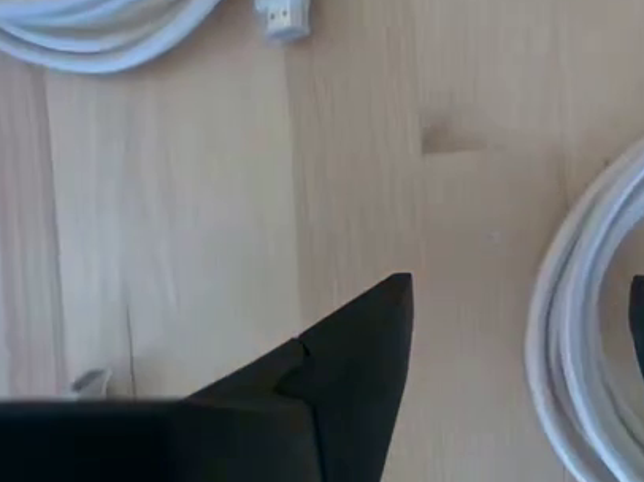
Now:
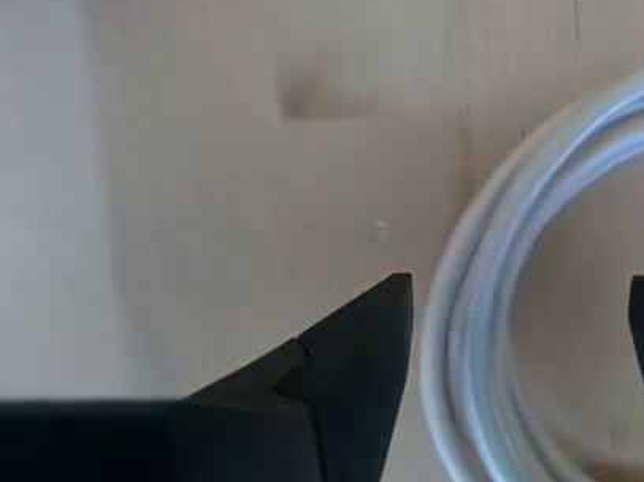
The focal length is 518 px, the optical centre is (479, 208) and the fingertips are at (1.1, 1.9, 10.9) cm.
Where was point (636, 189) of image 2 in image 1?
out of view
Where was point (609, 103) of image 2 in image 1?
out of view
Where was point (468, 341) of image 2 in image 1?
[567, 329]
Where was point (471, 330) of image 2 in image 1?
[569, 320]
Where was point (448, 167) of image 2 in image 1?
[548, 191]
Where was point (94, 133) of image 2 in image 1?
[288, 171]
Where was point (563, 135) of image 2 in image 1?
[638, 162]
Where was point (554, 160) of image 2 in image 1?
[630, 183]
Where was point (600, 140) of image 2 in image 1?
out of view
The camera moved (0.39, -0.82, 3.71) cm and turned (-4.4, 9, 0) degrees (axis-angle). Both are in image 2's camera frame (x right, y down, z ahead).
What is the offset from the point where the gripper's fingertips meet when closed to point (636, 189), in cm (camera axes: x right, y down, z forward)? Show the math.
In image 1: out of view, so can't triangulate
Depth ≈ 13.3 cm
Right of the camera = (x − centre x) × depth / focal length = (636 − 479) × 13.3 / 518 = 4.0 cm
Down from the camera = (y − centre y) × depth / focal length = (189 − 208) × 13.3 / 518 = -0.5 cm
Offset = (right, down, depth) − fingertips = (4.0, -0.5, 13.3) − (1.1, 1.9, 10.9) = (2.9, -2.4, 2.4) cm
Between the fingers? no
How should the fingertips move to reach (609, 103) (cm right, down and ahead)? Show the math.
In image 1: out of view, so can't triangulate
Depth ≈ 11.2 cm
Right of the camera = (x − centre x) × depth / focal length = (609 − 479) × 11.2 / 518 = 2.8 cm
Down from the camera = (y − centre y) × depth / focal length = (103 − 208) × 11.2 / 518 = -2.3 cm
Offset = (right, down, depth) − fingertips = (2.8, -2.3, 11.2) − (1.1, 1.9, 10.9) = (1.7, -4.2, 0.3) cm
Between the fingers? no
